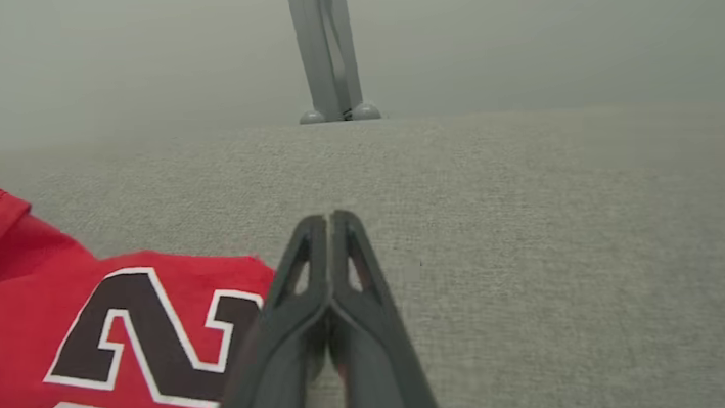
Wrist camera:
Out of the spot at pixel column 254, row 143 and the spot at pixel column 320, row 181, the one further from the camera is the spot at pixel column 254, row 143.
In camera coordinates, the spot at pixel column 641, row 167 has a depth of 29 cm.
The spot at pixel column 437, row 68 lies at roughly 65 cm from the camera.
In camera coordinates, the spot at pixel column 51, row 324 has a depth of 18 cm.
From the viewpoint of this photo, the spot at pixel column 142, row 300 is 18 cm away.
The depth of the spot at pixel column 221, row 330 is 17 cm.
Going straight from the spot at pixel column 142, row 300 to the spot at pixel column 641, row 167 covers 26 cm.
